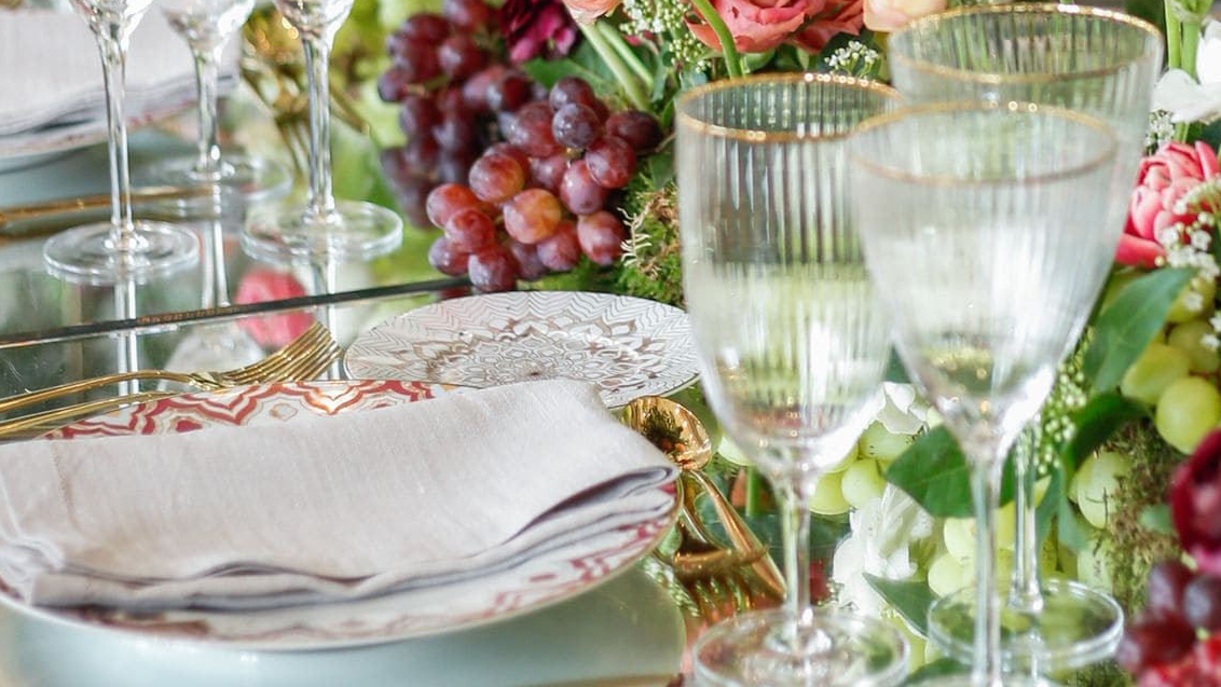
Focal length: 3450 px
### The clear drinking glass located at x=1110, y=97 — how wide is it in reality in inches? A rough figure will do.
Approximately 3 inches.

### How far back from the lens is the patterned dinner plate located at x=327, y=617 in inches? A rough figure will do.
Approximately 46 inches.

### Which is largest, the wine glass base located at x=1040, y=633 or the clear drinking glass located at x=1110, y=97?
The clear drinking glass.

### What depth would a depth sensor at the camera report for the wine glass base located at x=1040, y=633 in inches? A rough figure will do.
Approximately 46 inches.

